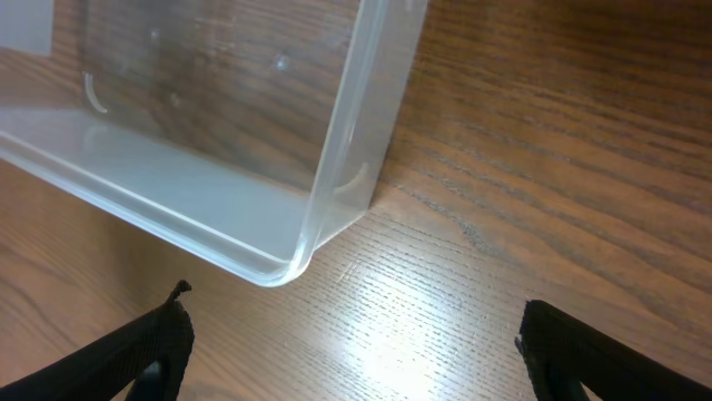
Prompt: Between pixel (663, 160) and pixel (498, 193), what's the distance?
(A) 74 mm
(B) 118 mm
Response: (A)

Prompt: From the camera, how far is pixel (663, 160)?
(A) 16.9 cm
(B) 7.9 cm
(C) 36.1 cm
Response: (A)

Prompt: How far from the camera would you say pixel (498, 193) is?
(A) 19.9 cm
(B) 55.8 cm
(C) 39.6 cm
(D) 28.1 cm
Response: (A)

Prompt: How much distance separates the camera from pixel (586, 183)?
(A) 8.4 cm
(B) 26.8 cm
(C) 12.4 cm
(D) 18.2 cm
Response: (D)

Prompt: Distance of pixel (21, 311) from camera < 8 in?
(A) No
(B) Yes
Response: (A)

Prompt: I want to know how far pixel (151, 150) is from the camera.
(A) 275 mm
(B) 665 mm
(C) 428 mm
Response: (A)

